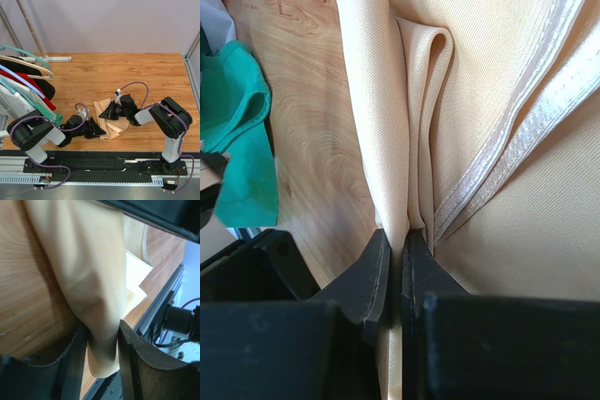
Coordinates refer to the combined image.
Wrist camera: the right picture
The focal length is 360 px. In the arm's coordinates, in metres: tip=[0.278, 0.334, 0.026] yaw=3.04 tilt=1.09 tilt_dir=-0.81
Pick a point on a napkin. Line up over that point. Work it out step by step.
Napkin: pixel (579, 209)
Where the gripper would land: (422, 232)
Gap right in the image ≈ 0.069 m
Gap up in the image ≈ 0.028 m
Image right, in the arm's axes = (cos(yaw), sin(yaw)) = (cos(3.04), sin(3.04)) = (-0.995, 0.101)
Image up, in the arm's axes = (-sin(yaw), cos(yaw)) = (-0.101, -0.995)
Move = gap right × image right + gap up × image up = 0.069 × (-0.995, 0.101) + 0.028 × (-0.101, -0.995) = (-0.071, -0.021) m
Target = tip + move = (0.278, 0.334) + (-0.071, -0.021) = (0.207, 0.313) m
Distance to move = √((-0.071)² + (-0.021)²) = 0.074 m
Lined up before the move (within 0.02 m)? 0.074 ≥ 0.02, so no
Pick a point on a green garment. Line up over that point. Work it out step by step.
Green garment: pixel (233, 125)
Where the gripper would land: (422, 232)
Gap right in the image ≈ -0.229 m
Gap up in the image ≈ 0.038 m
Image right, in the arm's axes = (cos(yaw), sin(yaw)) = (cos(3.04), sin(3.04)) = (-0.995, 0.101)
Image up, in the arm's axes = (-sin(yaw), cos(yaw)) = (-0.101, -0.995)
Move = gap right × image right + gap up × image up = -0.229 × (-0.995, 0.101) + 0.038 × (-0.101, -0.995) = (0.224, -0.061) m
Target = tip + move = (0.278, 0.334) + (0.224, -0.061) = (0.502, 0.273) m
Distance to move = √(0.224² + (-0.061)²) = 0.232 m
Lined up before the move (within 0.02 m)? 0.232 ≥ 0.02, so no
